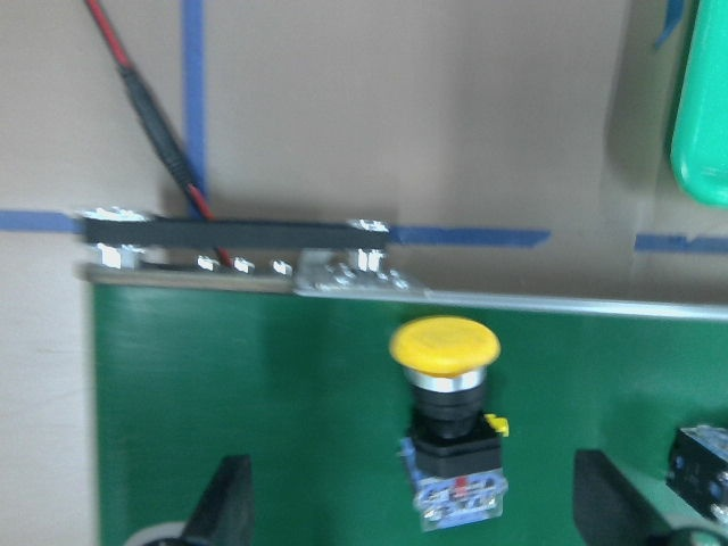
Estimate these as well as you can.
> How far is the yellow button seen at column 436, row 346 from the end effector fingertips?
5.8 cm
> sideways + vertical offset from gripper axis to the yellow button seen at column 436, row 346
1.5 cm to the right, 2.4 cm up
